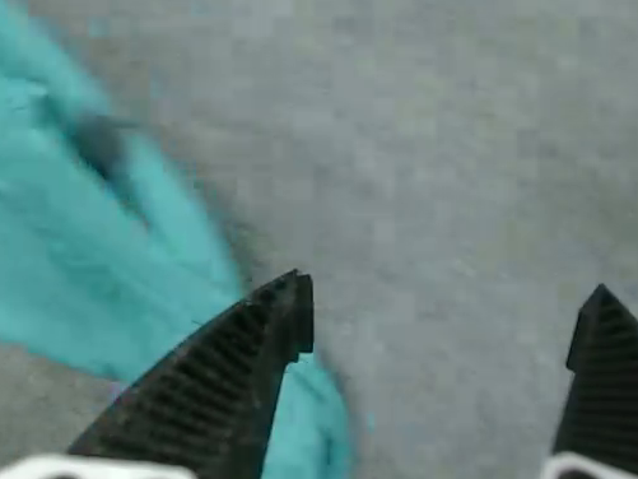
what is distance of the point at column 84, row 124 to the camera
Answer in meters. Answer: around 0.224 meters
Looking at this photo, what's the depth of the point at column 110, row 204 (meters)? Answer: around 0.225 meters
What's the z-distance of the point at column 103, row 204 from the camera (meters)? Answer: around 0.225 meters
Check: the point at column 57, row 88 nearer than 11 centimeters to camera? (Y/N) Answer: N
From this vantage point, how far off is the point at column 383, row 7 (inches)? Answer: around 8.4 inches
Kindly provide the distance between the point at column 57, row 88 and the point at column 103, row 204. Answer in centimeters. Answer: around 4.6 centimeters
